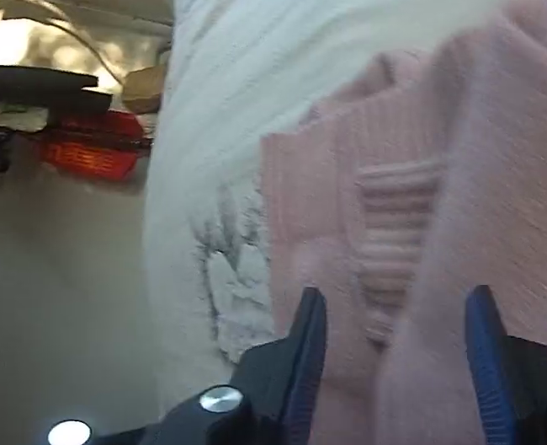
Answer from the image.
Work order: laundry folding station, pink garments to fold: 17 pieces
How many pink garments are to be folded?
The work order lists 17 pieces.
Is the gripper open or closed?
The gripper is open.
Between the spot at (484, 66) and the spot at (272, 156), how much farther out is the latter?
Roughly 0.23 m.
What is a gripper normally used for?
It is used for grasping and holding objects.
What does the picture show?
A close-up of pink ribbed fabric lying on a white surface, with dark gripper fingers at the bottom and a blurry red-orange object in the upper left.
